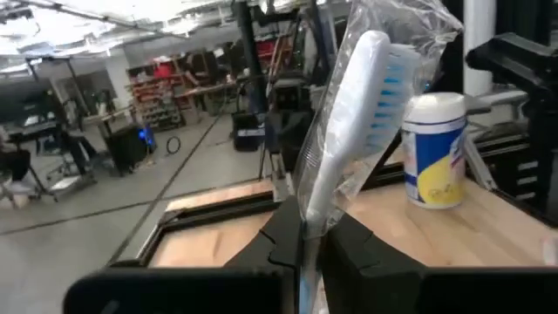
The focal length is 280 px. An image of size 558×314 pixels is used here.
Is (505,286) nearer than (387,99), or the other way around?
(505,286)

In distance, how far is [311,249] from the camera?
0.09 meters

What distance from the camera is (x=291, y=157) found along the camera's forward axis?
46.8cm

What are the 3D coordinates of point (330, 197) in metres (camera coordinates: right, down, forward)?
(0.014, 0.011, 0.080)

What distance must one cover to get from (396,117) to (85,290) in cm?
7.2

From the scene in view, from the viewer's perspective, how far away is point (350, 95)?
0.07m

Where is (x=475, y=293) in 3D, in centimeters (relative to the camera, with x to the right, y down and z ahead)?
(2.5, 1.7, 3.6)

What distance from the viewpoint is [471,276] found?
3.5 centimetres

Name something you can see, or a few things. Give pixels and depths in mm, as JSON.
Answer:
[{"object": "wrapped toothbrush", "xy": [349, 131], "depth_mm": 72}]

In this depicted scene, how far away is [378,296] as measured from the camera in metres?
0.05

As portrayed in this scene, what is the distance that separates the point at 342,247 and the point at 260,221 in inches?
23.09

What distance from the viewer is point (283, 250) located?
6.4cm

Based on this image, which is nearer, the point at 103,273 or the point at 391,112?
the point at 103,273

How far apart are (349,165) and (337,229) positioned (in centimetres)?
1.8

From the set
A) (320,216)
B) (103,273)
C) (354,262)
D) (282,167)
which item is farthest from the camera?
(282,167)

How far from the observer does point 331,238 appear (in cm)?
7.8

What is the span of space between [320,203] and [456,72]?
0.68 meters

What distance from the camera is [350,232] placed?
75 millimetres
